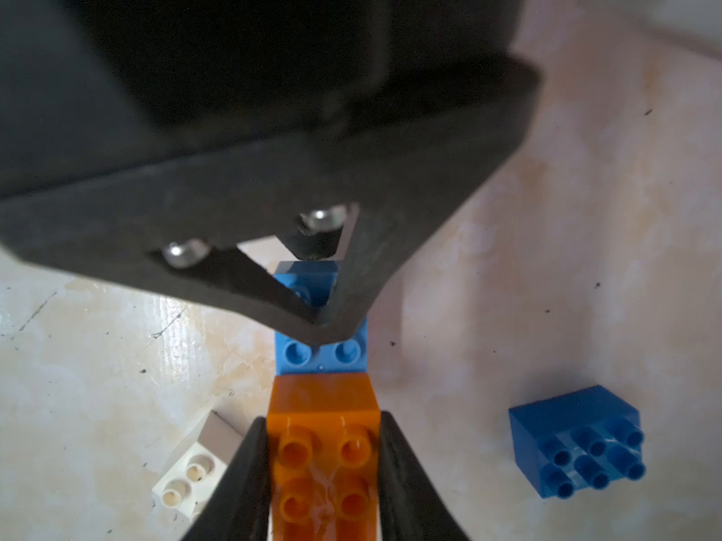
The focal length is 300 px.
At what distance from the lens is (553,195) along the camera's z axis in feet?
0.485

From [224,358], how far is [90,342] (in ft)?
0.198

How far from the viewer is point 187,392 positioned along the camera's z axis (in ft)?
0.453

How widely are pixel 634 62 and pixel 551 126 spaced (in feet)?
0.134

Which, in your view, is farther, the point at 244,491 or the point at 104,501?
the point at 104,501

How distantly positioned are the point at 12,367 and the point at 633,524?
1.105 feet

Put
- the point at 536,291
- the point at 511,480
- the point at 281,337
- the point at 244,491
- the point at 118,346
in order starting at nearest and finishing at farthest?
1. the point at 244,491
2. the point at 281,337
3. the point at 118,346
4. the point at 536,291
5. the point at 511,480

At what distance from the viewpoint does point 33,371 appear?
12.4 cm

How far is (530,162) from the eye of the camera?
0.143 m

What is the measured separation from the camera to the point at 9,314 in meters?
0.117

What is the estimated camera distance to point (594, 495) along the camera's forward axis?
190 mm

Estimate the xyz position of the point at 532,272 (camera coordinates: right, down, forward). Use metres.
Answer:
(0.079, 0.001, 0.154)

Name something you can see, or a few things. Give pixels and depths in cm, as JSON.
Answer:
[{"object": "orange brick", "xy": [325, 422], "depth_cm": 8.6}, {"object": "dark blue six-stud brick", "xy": [577, 440], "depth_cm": 15.4}]

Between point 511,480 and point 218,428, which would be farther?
point 511,480

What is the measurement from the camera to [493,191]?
0.468 feet

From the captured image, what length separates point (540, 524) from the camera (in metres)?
0.188

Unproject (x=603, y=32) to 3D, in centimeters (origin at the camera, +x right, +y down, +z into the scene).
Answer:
(9.9, -9.2, 13.6)

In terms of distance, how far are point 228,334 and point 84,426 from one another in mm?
83
